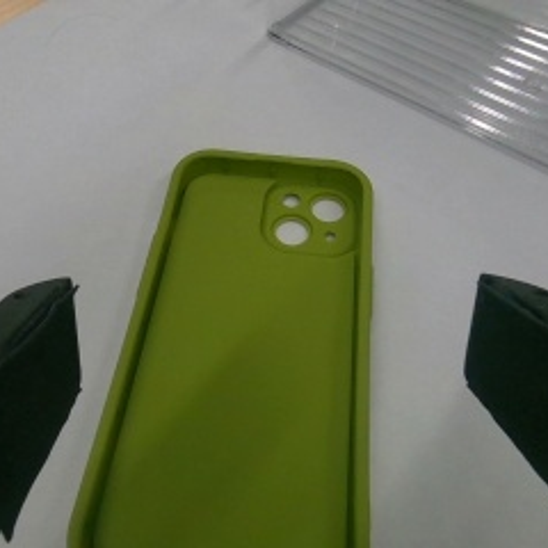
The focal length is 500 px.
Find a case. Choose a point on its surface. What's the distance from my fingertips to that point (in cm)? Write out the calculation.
Where the fingertips would meet: at (264, 306), depth ≈ 11.4 cm
Case: at (252, 387), depth ≈ 15.5 cm
Forward = object depth - fingertip depth = 15.5 - 11.4 = 4.1 cm
Right of the fingertips ≈ 0.0 cm
Down from the fingertips ≈ 2.8 cm
Total distance = √(forward² + right² + down²) = √(4.1² + 0.0² + 2.8²) = 5.0 cm
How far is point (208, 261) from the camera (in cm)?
18.0
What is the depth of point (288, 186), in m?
0.20
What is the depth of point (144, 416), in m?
0.15
